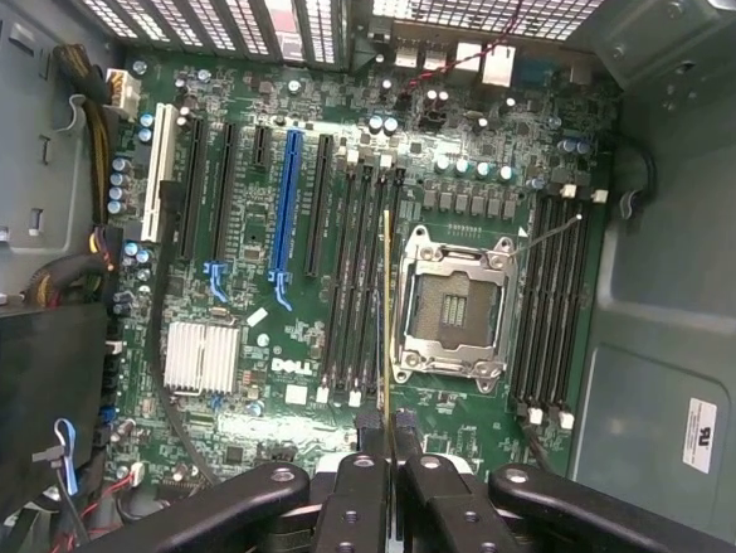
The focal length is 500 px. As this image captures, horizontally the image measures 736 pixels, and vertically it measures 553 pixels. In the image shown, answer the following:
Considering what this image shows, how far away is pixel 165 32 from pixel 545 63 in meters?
0.231

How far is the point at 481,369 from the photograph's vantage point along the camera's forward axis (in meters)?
0.324

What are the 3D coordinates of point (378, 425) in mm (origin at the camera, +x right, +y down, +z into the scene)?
(3, 44, 146)

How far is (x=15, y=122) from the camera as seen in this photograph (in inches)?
9.11

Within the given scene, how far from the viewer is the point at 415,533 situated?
101 mm

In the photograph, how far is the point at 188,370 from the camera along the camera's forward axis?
12.34 inches

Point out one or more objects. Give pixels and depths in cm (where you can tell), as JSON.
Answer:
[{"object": "motherboard", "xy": [331, 285], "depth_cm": 32.1}, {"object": "ram", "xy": [386, 320]}, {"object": "heatsink", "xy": [203, 357], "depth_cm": 31.5}, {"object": "case wall", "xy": [672, 297], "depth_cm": 25.8}]

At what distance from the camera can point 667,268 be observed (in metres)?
0.267

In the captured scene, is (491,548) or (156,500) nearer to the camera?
(491,548)

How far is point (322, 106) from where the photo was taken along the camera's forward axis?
1.046 ft

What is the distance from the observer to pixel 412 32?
0.958 ft

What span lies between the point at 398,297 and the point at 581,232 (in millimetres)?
127

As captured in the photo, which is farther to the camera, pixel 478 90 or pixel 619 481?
pixel 478 90

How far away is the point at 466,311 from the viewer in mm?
324

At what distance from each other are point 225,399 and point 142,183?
0.151m

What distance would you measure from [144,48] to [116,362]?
20.3cm

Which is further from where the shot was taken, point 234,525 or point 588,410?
point 588,410

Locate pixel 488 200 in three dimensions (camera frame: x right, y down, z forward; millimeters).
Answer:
(77, -49, 321)
